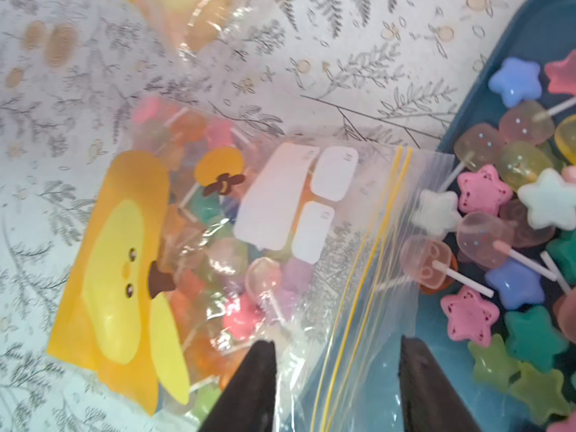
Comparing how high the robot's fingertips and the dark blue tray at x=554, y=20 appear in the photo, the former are lower.
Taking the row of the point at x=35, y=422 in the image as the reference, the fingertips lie above it.
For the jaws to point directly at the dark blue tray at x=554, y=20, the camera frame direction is up.
